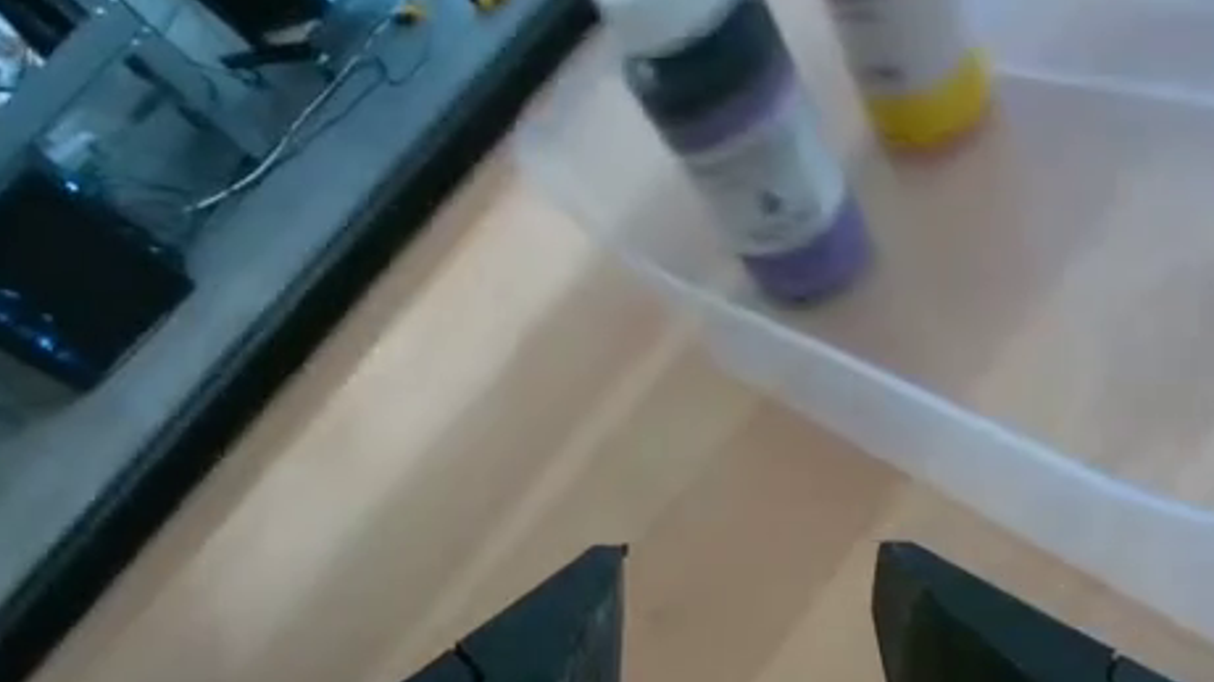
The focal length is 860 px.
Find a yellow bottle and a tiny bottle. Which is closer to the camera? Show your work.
Yellow bottle: at (920, 69), depth ≈ 23.0 cm
Tiny bottle: at (709, 67), depth ≈ 18.6 cm
Compare the depths: 18.6 < 23.0
Closer: tiny bottle
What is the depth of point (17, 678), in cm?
32.3
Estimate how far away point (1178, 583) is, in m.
0.17
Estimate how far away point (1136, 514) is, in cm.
17.5
